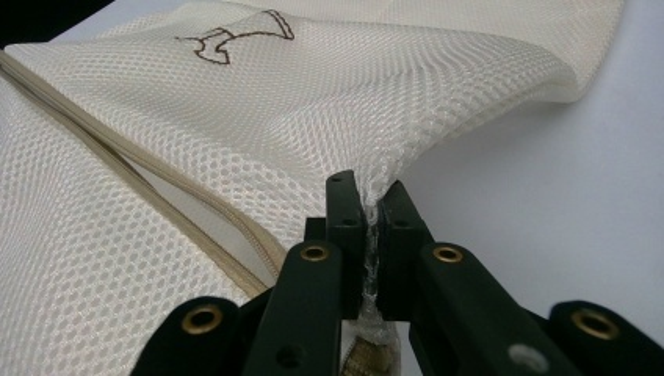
i need the depth for the zipper @ [118, 157]
[metres] Reply in plain English.
=> Estimated at 0.189 metres.
Can you tell how far the point at [613, 25] is from the camera, in metres? Reply in plain English.
=> I'd estimate 0.244 metres.
please estimate depth for the point at [390, 58]
[metres] Reply in plain English.
=> 0.225 metres, roughly.
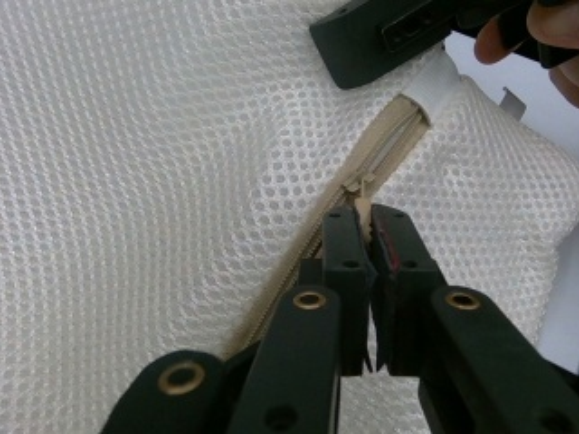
i need the depth for the point at [71, 279]
[metres] Reply in plain English.
=> Estimated at 0.136 metres.
Can you tell how far the zipper @ [384, 150] is from the camera, in metres? Reply in plain English.
=> I'd estimate 0.140 metres.
please estimate depth for the point at [319, 66]
[metres] Reply in plain English.
=> 0.146 metres, roughly.
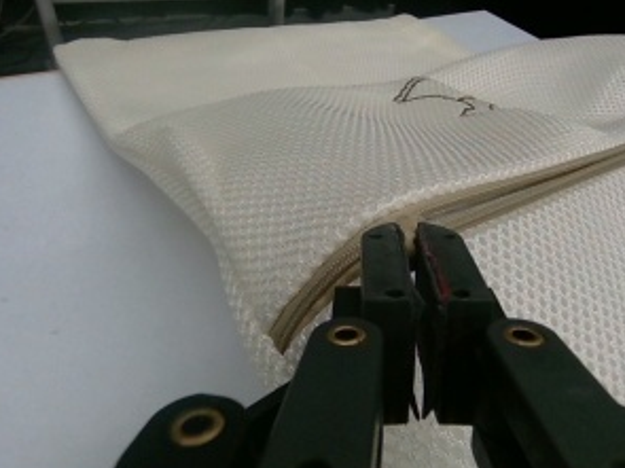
i need the depth for the point at [68, 392]
[metres] Reply in plain English.
=> Estimated at 0.198 metres.
Can you tell how far the point at [20, 257] is from the camera, in metres? Reply in plain English.
=> I'd estimate 0.241 metres.
please estimate depth for the point at [64, 325]
[metres] Reply in plain English.
=> 0.218 metres, roughly.
